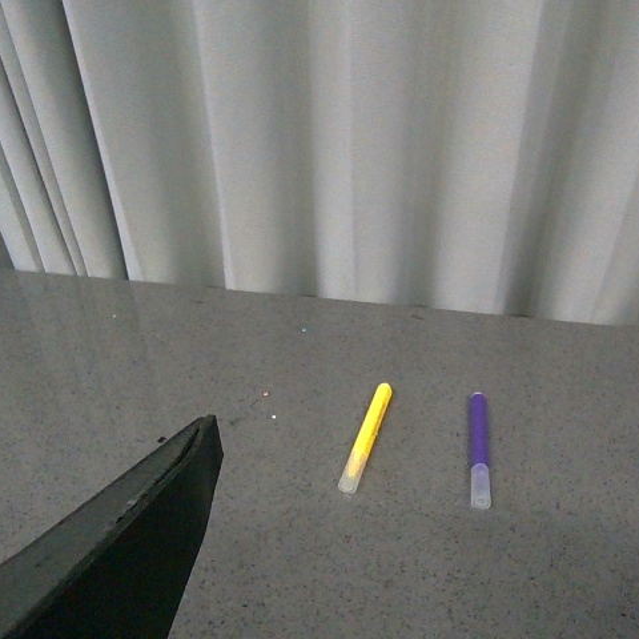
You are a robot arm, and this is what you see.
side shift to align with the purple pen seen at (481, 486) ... right: 7.2 centimetres
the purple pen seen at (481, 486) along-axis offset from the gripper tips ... 23.0 centimetres
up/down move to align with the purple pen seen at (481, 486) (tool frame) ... down: 25.7 centimetres
